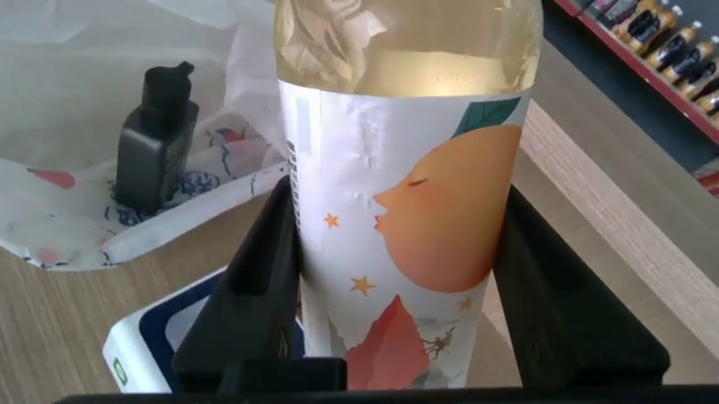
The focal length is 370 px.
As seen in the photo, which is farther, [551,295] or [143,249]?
[143,249]

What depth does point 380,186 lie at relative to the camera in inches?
3.09

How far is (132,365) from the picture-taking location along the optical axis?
22.7cm

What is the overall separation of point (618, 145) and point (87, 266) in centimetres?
37.3

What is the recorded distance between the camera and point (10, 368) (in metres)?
0.23

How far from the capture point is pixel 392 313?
96mm

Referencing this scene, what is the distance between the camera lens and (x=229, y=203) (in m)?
0.30

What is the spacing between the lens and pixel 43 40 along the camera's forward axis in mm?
294

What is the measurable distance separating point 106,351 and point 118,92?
240 mm

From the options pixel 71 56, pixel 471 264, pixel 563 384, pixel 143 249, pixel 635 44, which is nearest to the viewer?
pixel 563 384

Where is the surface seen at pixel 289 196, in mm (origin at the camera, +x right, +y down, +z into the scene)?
(-21, 0, 108)

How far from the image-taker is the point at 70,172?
30.8 centimetres

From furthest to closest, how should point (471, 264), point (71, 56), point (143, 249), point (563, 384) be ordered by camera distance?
point (71, 56) > point (143, 249) > point (471, 264) > point (563, 384)

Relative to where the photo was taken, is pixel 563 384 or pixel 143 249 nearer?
pixel 563 384

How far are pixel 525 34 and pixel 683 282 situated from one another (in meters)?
0.20

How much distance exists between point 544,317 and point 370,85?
5.9cm

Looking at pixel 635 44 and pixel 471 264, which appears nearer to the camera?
pixel 471 264

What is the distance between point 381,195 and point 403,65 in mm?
27

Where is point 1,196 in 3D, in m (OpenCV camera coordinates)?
(-0.225, 0.000, 0.228)

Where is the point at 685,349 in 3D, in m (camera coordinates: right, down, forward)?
(0.188, 0.089, 0.213)

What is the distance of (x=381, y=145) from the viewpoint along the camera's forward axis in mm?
74

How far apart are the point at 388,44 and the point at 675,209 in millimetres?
265

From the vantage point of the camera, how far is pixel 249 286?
0.08m
